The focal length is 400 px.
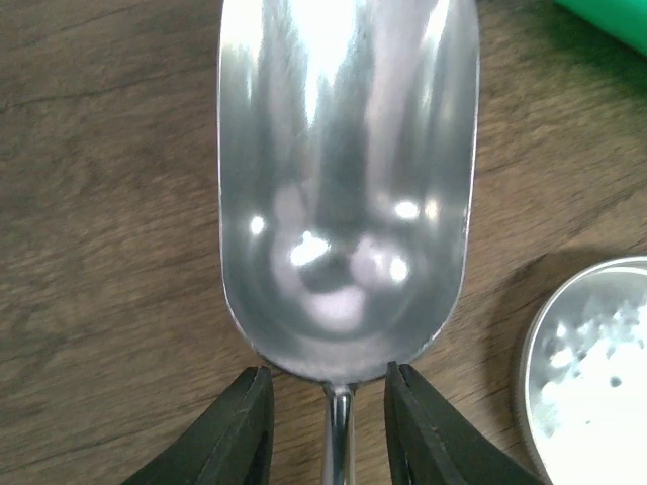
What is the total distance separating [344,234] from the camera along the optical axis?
11.0cm

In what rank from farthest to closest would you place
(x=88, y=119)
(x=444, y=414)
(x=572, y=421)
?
(x=88, y=119), (x=572, y=421), (x=444, y=414)

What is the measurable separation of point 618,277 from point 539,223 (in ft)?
0.096

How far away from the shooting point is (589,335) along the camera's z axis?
0.411 feet

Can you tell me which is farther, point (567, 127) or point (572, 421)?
point (567, 127)

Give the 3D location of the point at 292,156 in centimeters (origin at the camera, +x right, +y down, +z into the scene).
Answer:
(-1.0, -2.6, 11.6)

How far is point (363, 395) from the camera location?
0.400 ft

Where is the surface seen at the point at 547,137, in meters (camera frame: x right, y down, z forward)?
(0.080, -0.039, 0.143)

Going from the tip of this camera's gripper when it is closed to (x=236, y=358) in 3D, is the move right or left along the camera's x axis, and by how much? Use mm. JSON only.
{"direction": "left", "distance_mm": 29}

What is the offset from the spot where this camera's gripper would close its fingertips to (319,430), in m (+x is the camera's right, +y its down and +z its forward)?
(-0.003, 0.021, 0.024)

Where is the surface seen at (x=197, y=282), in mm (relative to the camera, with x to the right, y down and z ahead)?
(-43, 12, 130)

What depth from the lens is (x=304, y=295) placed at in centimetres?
9.8

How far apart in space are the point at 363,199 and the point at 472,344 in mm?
58

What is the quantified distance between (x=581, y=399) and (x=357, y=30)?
5.09 inches

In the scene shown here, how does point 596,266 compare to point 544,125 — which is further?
point 544,125

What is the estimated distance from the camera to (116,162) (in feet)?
0.459

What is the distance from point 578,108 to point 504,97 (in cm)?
2.8

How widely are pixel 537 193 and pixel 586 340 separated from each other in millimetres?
51

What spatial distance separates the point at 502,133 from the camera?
0.469 feet

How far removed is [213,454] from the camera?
0.194 ft

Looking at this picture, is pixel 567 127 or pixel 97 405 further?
pixel 567 127

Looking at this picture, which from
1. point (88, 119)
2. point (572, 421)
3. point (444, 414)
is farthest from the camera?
point (88, 119)

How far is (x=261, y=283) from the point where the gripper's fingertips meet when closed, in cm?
3.1

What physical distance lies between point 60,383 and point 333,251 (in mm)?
96

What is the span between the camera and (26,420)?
0.393 feet

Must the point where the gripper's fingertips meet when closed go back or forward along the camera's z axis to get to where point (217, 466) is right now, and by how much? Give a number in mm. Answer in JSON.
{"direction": "back", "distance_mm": 37}

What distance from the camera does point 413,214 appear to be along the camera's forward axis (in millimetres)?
116
